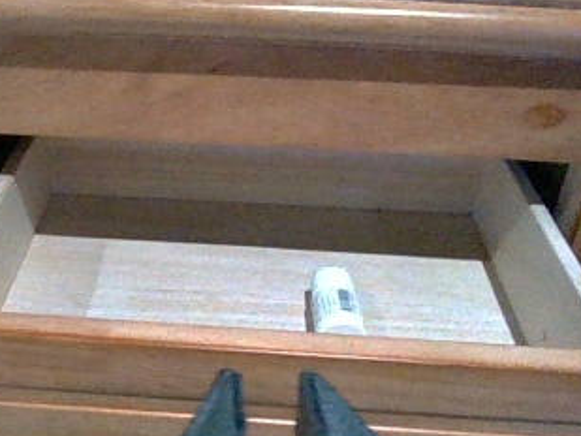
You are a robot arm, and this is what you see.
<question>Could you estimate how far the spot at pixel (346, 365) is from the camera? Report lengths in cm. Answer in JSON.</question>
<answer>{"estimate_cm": 30.3}</answer>
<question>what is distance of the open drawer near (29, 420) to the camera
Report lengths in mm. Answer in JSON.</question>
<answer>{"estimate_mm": 314}</answer>
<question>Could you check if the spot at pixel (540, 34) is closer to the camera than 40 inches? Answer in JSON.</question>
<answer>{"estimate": true}</answer>
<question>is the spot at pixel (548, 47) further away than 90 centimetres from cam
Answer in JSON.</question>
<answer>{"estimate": false}</answer>
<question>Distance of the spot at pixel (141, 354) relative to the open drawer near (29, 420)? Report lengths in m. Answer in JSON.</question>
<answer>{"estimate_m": 0.066}</answer>
